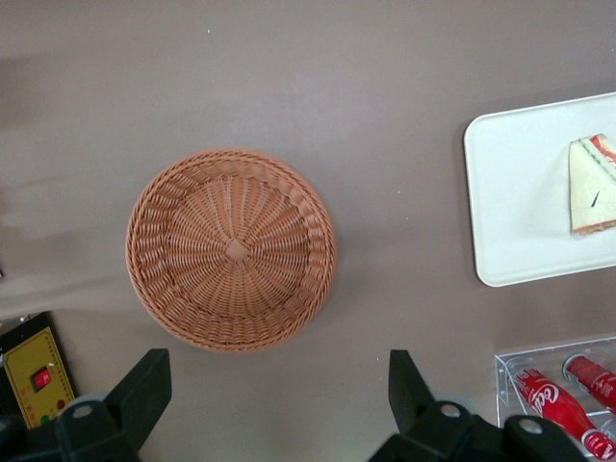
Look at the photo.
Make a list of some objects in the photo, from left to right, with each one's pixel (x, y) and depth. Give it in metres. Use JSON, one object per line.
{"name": "yellow black control box", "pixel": [36, 383], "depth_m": 0.534}
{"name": "round wicker basket", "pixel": [228, 250], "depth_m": 0.561}
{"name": "white rectangular tray", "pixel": [518, 173], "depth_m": 0.564}
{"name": "clear plastic container", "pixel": [549, 360], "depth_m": 0.623}
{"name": "red coca-cola bottle", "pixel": [550, 400], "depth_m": 0.518}
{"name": "red coca-cola bottle", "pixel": [580, 371], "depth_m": 0.599}

